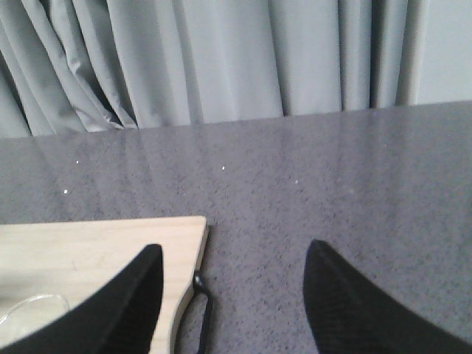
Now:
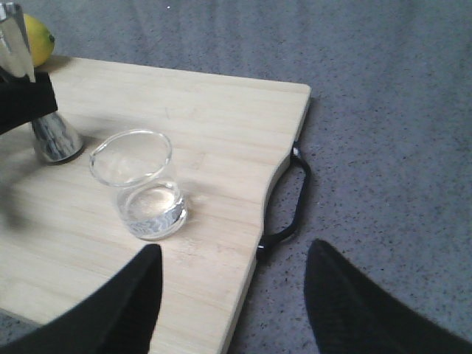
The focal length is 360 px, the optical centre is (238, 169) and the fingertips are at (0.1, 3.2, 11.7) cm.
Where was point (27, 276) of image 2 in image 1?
out of view
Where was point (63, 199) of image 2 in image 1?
out of view
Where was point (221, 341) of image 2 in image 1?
out of view
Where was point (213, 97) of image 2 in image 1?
[119, 243]
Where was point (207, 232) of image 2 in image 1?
out of view
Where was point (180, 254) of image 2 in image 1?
out of view
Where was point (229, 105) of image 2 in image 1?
[134, 248]
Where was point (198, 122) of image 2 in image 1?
[104, 270]
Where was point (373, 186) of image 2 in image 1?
[267, 298]
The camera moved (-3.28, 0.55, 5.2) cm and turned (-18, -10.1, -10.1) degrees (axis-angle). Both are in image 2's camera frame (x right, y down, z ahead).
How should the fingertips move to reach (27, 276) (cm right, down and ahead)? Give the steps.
In image 1: out of view, so can't triangulate
Depth ≈ 23.4 cm
Right of the camera = (x − centre x) × depth / focal length = (27 − 238) × 23.4 / 360 = -13.7 cm
Down from the camera = (y − centre y) × depth / focal length = (276 − 169) × 23.4 / 360 = 7.0 cm
From the fingertips = (right, down, depth) − fingertips = (-13.7, 7.0, 23.4) − (0.1, 3.2, 11.7) = (-13.8, 3.8, 11.7) cm
Between the fingers? no
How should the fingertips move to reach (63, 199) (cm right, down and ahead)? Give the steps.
In image 1: out of view, so can't triangulate
Depth ≈ 27.9 cm
Right of the camera = (x − centre x) × depth / focal length = (63 − 238) × 27.9 / 360 = -13.6 cm
Down from the camera = (y − centre y) × depth / focal length = (199 − 169) × 27.9 / 360 = 2.3 cm
From the fingertips = (right, down, depth) − fingertips = (-13.6, 2.3, 27.9) − (0.1, 3.2, 11.7) = (-13.7, -0.9, 16.2) cm
Between the fingers? no
